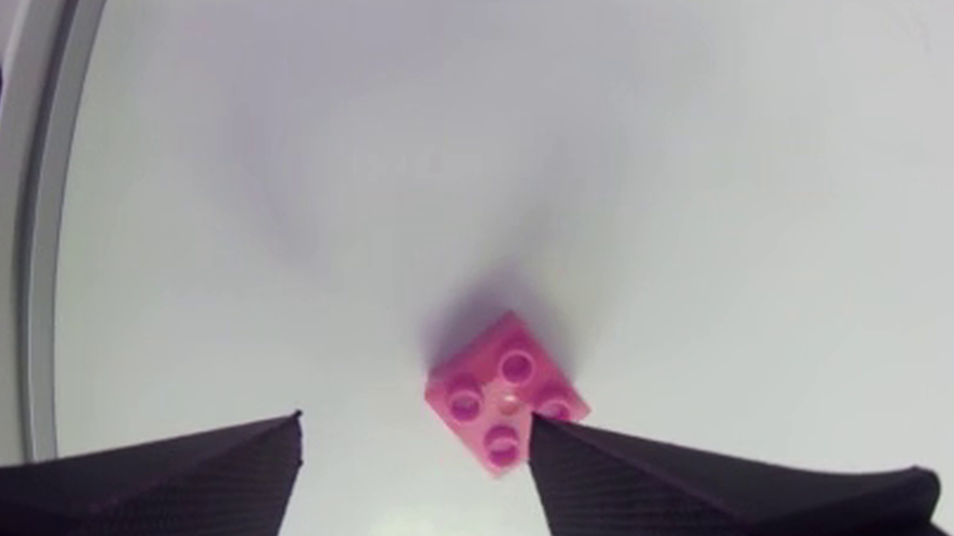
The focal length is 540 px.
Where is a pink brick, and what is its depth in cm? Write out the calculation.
Location: (506, 392)
Edges: (455, 433), (551, 359)
Apparent size = √((551 - 455)² + (433 - 359)²) = 121 px
Actual size ≈ 3.3 cm
Distance = focal length · actual size / apparent size = 540 · 3.3 / 121 = 14.7 cm
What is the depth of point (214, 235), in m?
0.151
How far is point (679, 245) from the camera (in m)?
0.149
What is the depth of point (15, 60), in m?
0.110
